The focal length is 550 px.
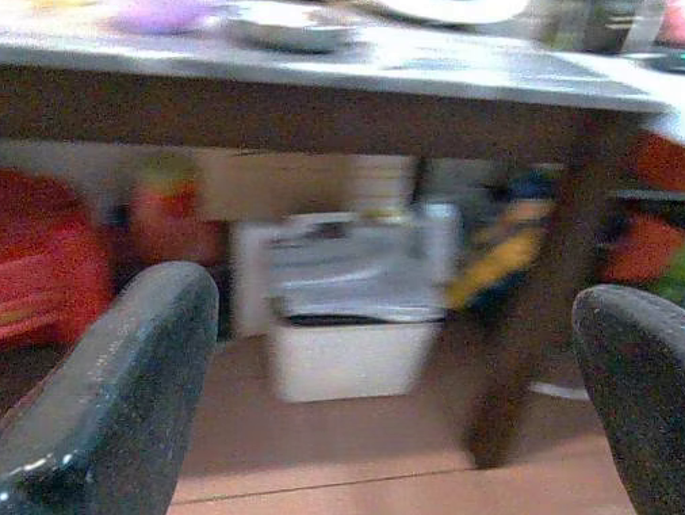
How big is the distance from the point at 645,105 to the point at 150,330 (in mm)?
692

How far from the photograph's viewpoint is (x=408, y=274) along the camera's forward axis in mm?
1100

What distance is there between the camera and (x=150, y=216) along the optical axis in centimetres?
111.7

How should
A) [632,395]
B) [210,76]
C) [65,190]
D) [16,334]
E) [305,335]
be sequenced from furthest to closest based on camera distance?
[305,335], [65,190], [16,334], [210,76], [632,395]

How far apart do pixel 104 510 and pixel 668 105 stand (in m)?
0.731

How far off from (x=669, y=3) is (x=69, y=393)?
109.9 cm

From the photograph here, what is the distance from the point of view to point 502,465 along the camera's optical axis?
1.028 metres

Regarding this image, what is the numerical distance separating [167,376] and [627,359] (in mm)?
68

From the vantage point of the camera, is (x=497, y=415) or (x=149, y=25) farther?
(x=497, y=415)

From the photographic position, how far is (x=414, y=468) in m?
1.012

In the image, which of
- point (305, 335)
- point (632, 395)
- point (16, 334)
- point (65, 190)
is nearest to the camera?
point (632, 395)

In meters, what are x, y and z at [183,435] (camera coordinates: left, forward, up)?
(0.025, 0.085, -0.028)

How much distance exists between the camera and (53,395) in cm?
6.3

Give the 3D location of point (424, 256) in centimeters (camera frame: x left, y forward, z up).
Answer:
(-17.8, 119.6, 0.1)

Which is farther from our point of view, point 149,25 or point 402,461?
point 402,461

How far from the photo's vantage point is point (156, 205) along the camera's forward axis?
1106 millimetres

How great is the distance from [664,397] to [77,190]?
0.912 m

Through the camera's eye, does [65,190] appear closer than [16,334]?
No

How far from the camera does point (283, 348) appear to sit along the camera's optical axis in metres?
1.026

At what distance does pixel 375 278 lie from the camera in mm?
1073

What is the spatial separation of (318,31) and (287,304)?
515 millimetres

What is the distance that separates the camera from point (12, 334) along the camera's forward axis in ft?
2.299

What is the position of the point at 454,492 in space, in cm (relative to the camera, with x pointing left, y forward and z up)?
(-19.9, 97.3, -42.0)
